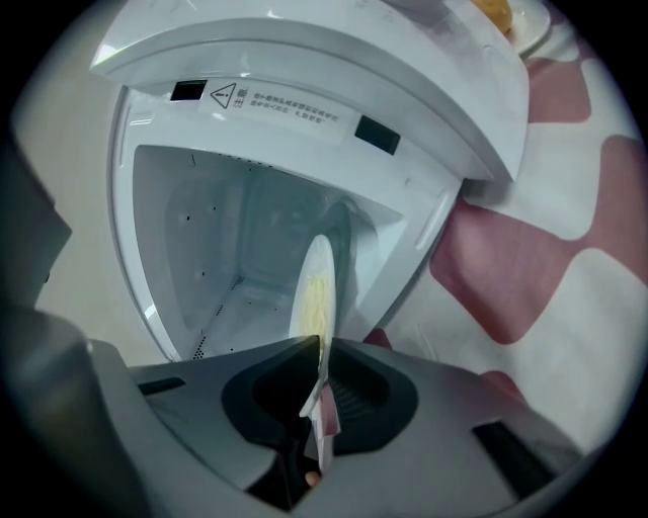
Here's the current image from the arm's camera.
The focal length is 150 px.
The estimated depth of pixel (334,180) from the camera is 7 cm.
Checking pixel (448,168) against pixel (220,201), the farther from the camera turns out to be pixel (220,201).
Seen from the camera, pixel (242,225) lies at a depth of 33 cm.
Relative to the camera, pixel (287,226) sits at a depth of 35 cm.
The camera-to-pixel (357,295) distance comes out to 12 cm.
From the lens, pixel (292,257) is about 39 cm away.
